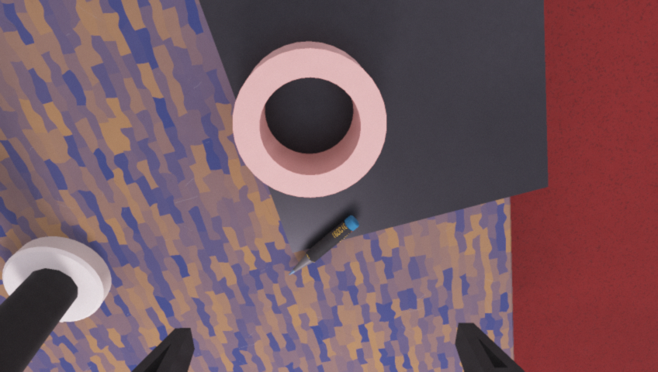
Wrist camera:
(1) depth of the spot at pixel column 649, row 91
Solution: approx. 102.5 cm
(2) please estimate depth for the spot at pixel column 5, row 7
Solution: approx. 29.5 cm
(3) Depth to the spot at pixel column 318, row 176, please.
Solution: approx. 31.6 cm
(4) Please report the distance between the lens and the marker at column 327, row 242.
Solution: approx. 38.5 cm
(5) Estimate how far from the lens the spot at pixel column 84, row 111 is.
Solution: approx. 33.1 cm
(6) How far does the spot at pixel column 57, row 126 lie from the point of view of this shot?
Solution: approx. 33.5 cm
